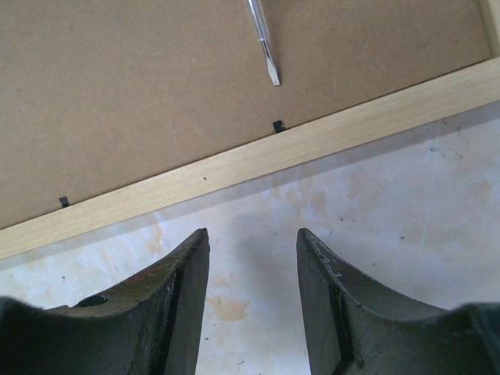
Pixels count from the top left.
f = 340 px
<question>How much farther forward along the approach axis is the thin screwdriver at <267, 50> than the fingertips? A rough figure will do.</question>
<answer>6cm</answer>
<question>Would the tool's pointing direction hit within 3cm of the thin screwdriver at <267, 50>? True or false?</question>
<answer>False</answer>
